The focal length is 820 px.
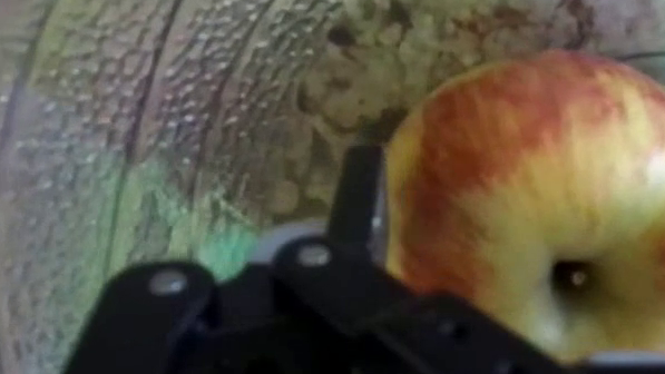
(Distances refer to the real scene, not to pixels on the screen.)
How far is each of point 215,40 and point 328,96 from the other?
0.033m

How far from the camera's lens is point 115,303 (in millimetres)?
110

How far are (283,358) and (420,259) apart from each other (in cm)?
4.6

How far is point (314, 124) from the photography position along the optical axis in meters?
0.232

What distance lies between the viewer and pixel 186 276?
11.3 centimetres

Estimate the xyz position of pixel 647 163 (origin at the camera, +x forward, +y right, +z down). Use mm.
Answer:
(148, 59, -4)

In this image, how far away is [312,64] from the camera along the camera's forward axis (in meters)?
0.225

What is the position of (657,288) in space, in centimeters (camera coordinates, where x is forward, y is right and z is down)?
(15.4, 6.3, 2.0)

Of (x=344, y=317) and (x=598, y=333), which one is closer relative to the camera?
(x=344, y=317)

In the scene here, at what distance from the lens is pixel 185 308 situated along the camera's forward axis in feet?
0.351

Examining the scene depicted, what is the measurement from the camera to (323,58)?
0.736 feet

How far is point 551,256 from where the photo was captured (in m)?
0.155

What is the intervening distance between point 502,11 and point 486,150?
0.240ft

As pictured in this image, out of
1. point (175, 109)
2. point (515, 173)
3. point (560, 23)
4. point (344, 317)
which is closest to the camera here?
point (344, 317)

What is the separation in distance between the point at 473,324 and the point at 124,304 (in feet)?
0.146

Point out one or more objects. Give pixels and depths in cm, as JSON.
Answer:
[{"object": "red-and-yellow apple", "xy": [567, 188], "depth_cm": 14.8}]

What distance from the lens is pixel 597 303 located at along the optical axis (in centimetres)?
15.8

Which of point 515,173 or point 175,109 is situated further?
point 175,109
